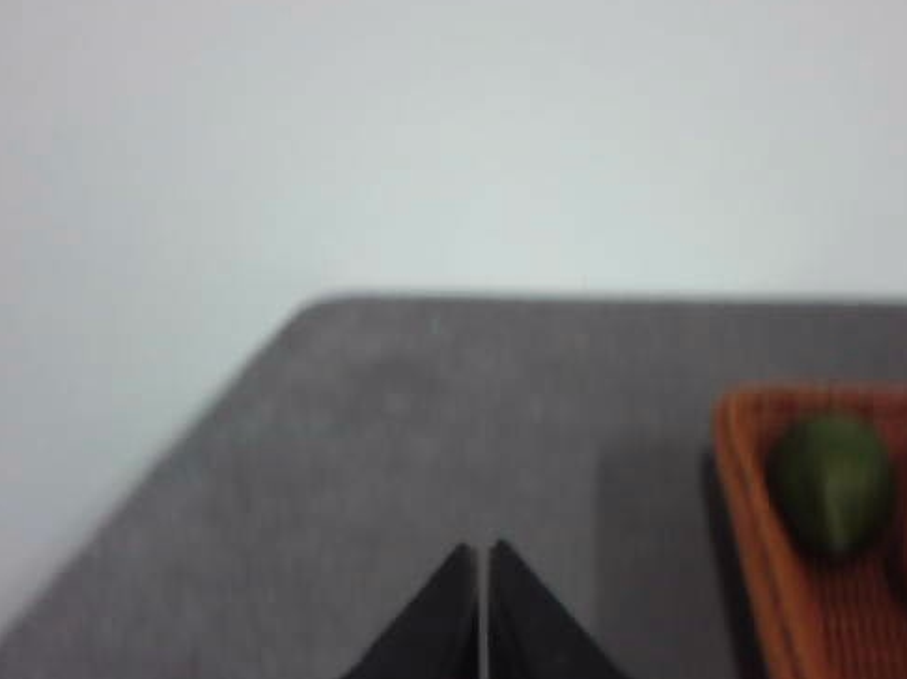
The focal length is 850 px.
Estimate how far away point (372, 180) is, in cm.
71.8
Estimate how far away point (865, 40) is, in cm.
64.2
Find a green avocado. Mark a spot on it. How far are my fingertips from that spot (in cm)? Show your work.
Where the fingertips would meet: pixel (491, 568), depth: about 12.3 cm
Green avocado: pixel (829, 465), depth: about 39.4 cm
Ahead = object depth - fingertip depth = 39.4 - 12.3 = 27.1 cm
Right of the fingertips: about 15.9 cm
Down from the fingertips: about 1.7 cm
Distance = sqrt(ahead^2 + right^2 + down^2) = sqrt(27.1^2 + 15.9^2 + 1.7^2) = 31.5 cm
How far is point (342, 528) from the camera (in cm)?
46.2
